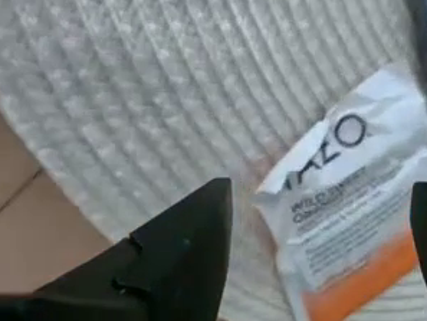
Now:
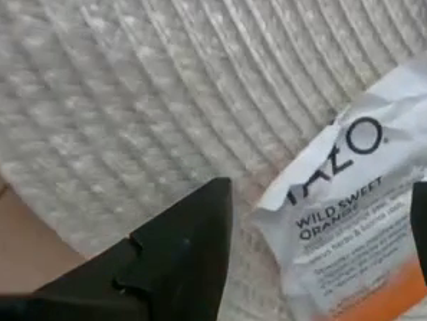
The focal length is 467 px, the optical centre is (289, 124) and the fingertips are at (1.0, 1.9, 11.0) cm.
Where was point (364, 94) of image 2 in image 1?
[350, 94]
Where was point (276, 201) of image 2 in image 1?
[275, 185]
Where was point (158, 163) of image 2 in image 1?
[172, 152]
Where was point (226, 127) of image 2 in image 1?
[231, 121]
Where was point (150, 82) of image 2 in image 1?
[167, 80]
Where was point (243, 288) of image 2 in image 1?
[242, 269]
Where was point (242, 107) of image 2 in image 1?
[245, 103]
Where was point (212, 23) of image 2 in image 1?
[221, 30]
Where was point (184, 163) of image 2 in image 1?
[194, 152]
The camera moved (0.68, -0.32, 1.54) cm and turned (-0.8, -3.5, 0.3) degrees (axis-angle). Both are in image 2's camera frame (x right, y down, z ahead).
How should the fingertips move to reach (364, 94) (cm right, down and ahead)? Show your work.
Match in image 1: (350, 94)
Lens distortion: small
With the camera's turn undone = (350, 94) rotated by (0.8, 3.5, -0.3) degrees = (379, 87)
Shift in x = 379 - 364 = 15 px
Pixels from centre = 379 - 289 = 90 px
Depth = (focal length × move right - pixels from centre × move ahead) / shift = (467 × 0.68 - 90 × 1.54) / 15 = (317.56 - 138.6) / 15 = 178.96 / 15 = 11.9 cm
Right of the camera = (x - centre x) × depth / focal length = (364 - 289) × 11.9 / 467 = 1.9 cm
Down from the camera = (y - centre y) × depth / focal length = (94 - 124) × 11.9 / 467 = -0.8 cm
Offset = (right, down, depth) - fingertips = (1.9, -0.8, 11.9) - (1.0, 1.9, 11.0) = (0.9, -2.7, 0.9) cm
If I closed now, would that point be between the fingertips? no
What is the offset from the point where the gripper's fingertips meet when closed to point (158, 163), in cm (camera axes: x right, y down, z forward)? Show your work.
Match in image 1: (172, 152)
Lens distortion: small
With the camera's turn undone = (172, 152) rotated by (0.8, 3.5, -0.3) degrees = (202, 146)
Shift in x = 202 - 158 = 44 px
Pixels from centre = 202 - 289 = -87 px
Depth = (focal length × move right - pixels from centre × move ahead) / shift = (467 × 0.68 - (-87) × 1.54) / 44 = (317.56 - (-133.98)) / 44 = 451.54 / 44 = 10.3 cm
Right of the camera = (x - centre x) × depth / focal length = (158 - 289) × 10.3 / 467 = -2.9 cm
Down from the camera = (y - centre y) × depth / focal length = (163 - 124) × 10.3 / 467 = 0.9 cm
Offset = (right, down, depth) - fingertips = (-2.9, 0.9, 10.3) - (1.0, 1.9, 11.0) = (-3.9, -1.0, -0.7) cm
If I closed now, would that point be between the fingertips? maybe
